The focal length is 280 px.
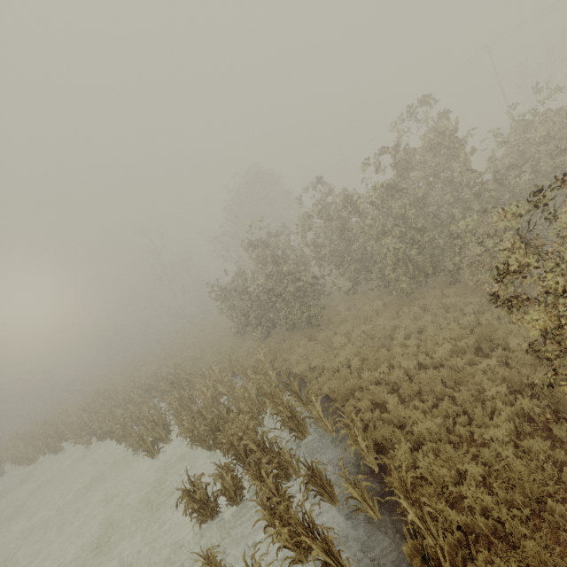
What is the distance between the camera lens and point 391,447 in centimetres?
698

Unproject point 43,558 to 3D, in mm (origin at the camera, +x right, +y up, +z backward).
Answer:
(-9371, -10757, -11086)

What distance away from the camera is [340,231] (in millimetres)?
13945

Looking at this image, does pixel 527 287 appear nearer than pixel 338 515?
No

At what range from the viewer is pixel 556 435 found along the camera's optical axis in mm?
5512

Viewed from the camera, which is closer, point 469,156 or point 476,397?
point 476,397

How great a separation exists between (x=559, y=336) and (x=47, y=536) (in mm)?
19627

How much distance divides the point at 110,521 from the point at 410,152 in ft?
64.1

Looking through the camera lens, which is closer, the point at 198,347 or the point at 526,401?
the point at 526,401

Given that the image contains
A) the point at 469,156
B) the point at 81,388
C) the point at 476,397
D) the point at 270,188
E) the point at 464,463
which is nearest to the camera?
the point at 464,463

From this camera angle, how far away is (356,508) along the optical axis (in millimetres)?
6258

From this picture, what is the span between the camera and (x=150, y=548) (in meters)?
8.83

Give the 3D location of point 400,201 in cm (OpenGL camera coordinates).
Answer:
(448, 315, -1091)

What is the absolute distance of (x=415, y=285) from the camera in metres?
12.1

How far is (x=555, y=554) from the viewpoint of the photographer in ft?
12.9

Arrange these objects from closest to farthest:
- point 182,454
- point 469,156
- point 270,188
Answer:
point 469,156
point 182,454
point 270,188

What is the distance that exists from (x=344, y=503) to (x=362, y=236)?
10.6 m

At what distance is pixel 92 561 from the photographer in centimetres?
962

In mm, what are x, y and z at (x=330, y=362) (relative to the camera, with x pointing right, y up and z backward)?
(1937, -3302, -11805)

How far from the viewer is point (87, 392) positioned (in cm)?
3350

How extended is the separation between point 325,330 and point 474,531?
10.7m
